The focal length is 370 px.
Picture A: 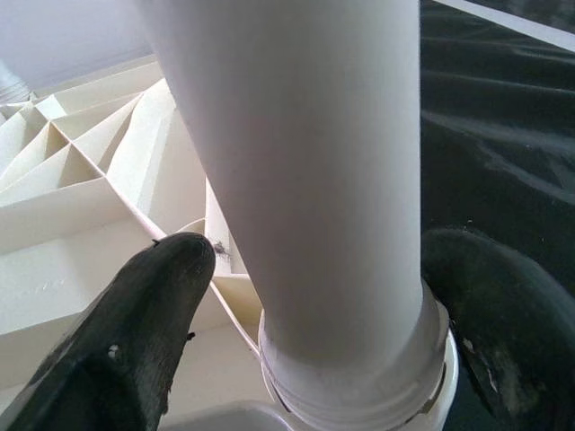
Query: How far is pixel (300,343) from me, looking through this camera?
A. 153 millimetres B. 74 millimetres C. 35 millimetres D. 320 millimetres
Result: B.
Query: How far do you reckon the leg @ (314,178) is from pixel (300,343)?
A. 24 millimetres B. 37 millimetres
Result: B.
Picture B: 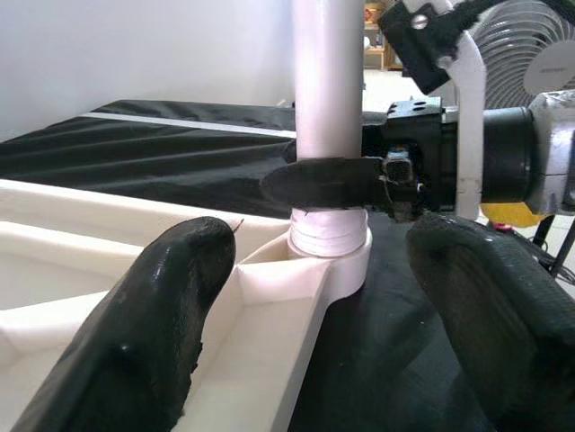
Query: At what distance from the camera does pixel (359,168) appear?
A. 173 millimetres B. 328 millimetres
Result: A.
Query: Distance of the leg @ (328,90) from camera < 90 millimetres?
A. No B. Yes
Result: A.
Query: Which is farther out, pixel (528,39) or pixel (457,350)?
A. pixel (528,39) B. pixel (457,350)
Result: A.
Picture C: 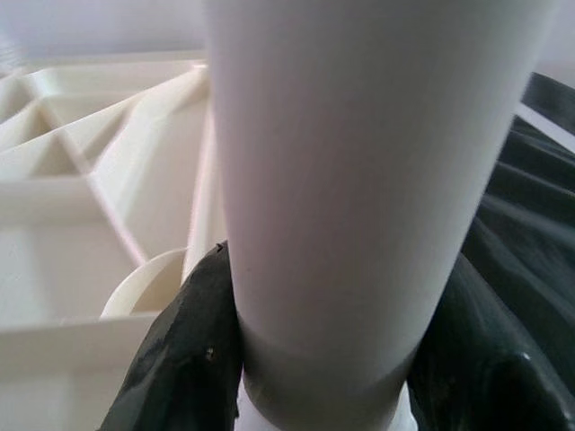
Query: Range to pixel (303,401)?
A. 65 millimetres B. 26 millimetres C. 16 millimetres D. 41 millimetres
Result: A.
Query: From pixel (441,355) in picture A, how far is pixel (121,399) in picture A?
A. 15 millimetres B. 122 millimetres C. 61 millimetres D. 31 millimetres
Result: C.
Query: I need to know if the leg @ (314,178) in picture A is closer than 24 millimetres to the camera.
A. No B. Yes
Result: A.
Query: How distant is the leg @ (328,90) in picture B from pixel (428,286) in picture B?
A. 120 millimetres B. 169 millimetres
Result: A.
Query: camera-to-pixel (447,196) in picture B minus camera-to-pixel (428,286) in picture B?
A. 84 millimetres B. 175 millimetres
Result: A.
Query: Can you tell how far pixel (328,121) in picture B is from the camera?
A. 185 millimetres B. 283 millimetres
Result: A.
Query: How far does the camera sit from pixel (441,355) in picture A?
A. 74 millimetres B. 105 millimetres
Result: A.
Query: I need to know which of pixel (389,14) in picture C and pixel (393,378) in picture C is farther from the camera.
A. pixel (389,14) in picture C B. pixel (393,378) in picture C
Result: B.
